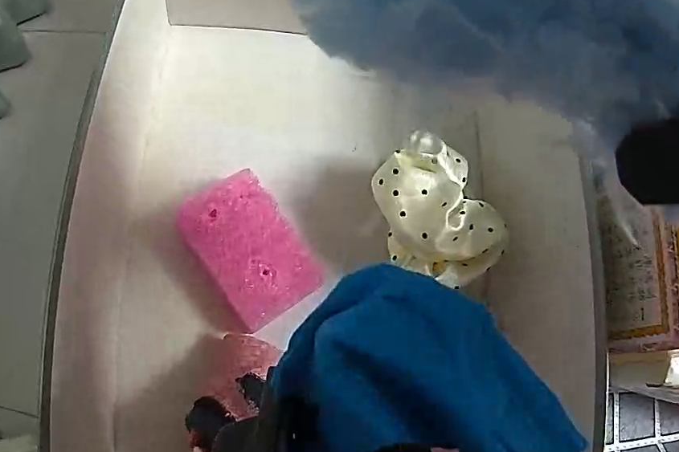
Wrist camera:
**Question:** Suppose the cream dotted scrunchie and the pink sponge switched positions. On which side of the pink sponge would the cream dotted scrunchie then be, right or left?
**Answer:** Left

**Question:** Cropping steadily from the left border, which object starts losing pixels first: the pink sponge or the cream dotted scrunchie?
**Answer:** The pink sponge

